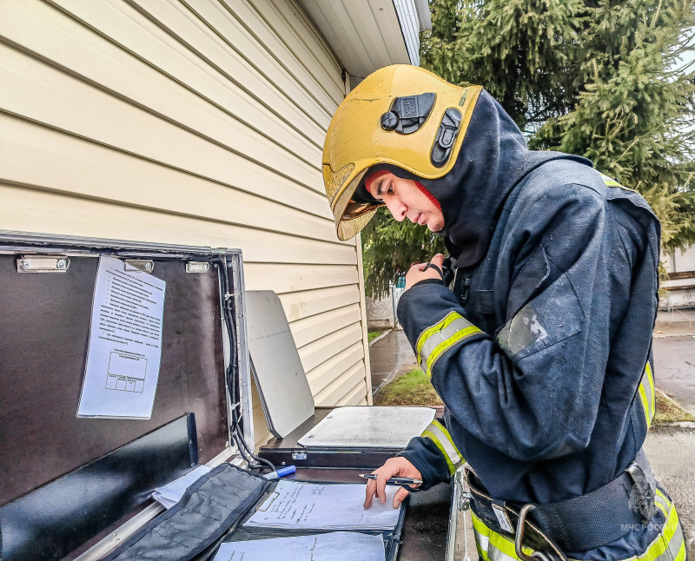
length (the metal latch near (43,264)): 8.1 cm
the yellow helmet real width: 21.0 cm
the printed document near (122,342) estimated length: 27.2 cm
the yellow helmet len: 30.1 cm
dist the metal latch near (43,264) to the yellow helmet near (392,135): 60.7 cm
